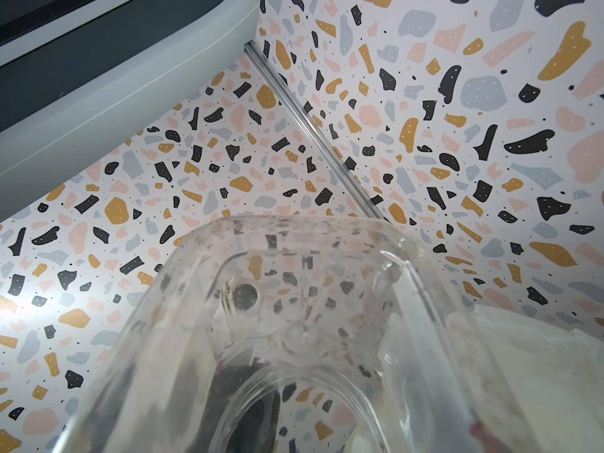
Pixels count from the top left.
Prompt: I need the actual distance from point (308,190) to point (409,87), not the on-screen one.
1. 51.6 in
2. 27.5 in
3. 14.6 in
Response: 3.

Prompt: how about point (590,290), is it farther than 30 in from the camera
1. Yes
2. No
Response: 2.

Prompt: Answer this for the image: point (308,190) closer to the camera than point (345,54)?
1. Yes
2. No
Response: 2.

